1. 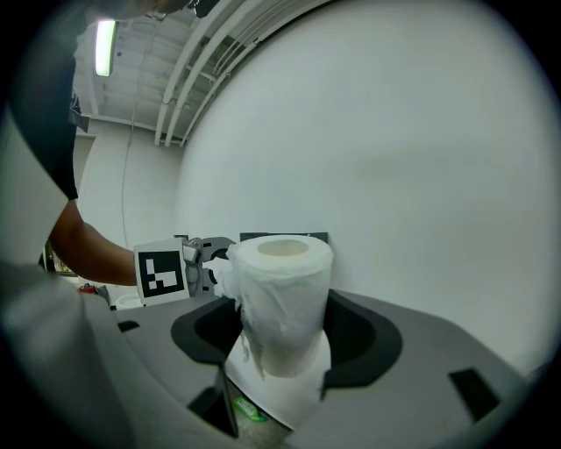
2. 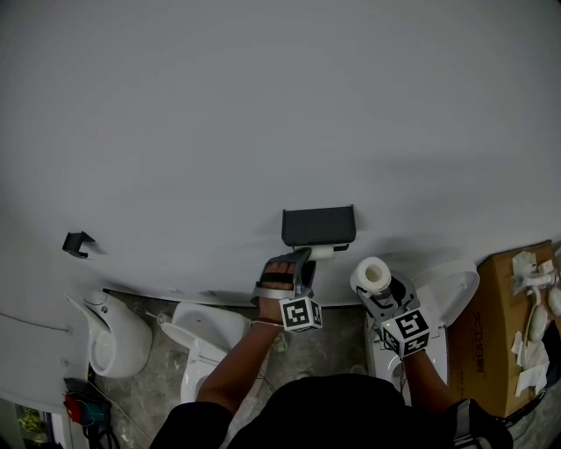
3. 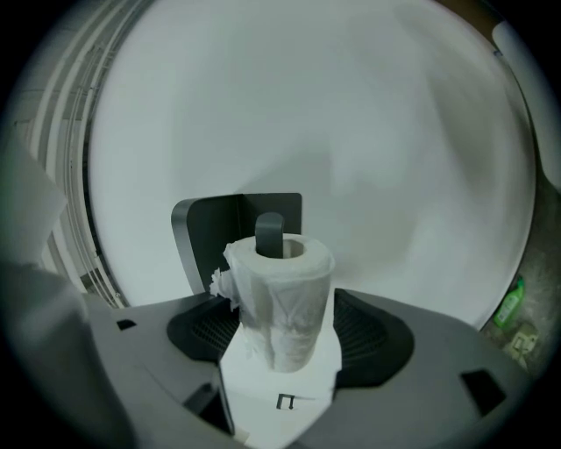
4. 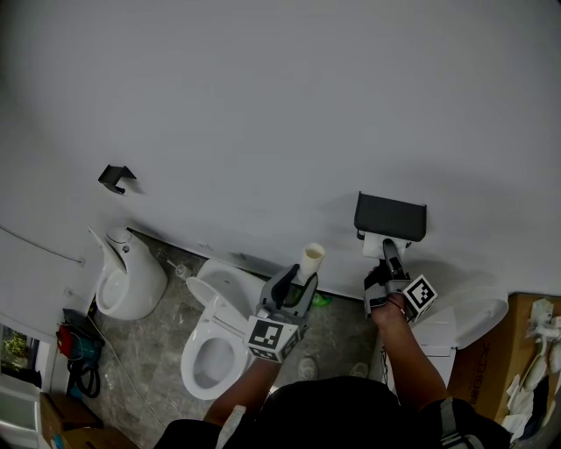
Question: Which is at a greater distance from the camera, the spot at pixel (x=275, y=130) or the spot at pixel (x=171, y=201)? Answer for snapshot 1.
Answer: The spot at pixel (x=171, y=201) is farther.

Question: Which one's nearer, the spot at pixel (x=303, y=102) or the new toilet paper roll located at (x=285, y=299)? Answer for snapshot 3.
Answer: Closer: the new toilet paper roll located at (x=285, y=299)

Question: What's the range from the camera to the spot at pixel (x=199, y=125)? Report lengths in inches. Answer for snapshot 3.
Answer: The depth is 6.4 in.

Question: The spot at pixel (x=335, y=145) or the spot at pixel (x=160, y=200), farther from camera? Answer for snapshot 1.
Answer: My answer is the spot at pixel (x=160, y=200).

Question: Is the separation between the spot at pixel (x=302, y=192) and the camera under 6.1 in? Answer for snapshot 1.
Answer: no

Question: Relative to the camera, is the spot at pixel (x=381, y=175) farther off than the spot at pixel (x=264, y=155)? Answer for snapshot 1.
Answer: no

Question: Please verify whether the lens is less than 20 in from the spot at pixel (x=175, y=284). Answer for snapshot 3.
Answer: yes

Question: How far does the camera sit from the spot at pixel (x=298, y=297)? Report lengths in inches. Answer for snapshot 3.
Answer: The spot at pixel (x=298, y=297) sits about 2.4 in away.

